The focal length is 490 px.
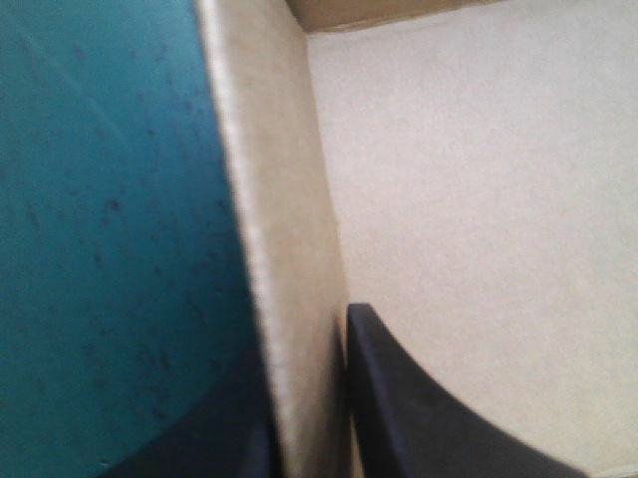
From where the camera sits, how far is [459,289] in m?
0.158

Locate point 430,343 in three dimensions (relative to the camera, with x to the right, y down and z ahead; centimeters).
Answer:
(3.7, 4.2, 16.0)

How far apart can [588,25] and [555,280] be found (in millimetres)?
81

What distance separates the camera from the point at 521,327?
15.9cm

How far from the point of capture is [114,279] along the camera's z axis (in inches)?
6.80

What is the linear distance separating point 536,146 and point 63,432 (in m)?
0.189

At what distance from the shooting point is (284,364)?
0.255ft

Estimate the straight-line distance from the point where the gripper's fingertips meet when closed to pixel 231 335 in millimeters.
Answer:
65

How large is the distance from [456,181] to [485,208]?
0.013m

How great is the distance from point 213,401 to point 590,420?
0.142 meters

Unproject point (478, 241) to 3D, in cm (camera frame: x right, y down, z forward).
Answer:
(5.2, 0.9, 15.7)

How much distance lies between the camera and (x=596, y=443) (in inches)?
6.52

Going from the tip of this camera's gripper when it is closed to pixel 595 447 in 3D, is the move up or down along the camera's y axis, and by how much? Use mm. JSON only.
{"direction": "down", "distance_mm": 46}

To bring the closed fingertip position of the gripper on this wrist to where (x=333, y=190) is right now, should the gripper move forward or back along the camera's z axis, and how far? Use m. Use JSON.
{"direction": "forward", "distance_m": 0.034}

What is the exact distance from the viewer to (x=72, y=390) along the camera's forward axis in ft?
0.579

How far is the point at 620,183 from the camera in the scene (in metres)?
0.157

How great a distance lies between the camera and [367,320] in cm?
10.7

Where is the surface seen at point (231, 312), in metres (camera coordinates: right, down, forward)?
(-0.030, 0.035, 0.175)

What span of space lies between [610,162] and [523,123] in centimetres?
3.0

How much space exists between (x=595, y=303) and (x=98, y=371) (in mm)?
170

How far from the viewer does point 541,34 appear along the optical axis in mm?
153

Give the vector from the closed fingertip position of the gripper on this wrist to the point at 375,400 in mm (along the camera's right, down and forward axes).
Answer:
(8, -2, -42)
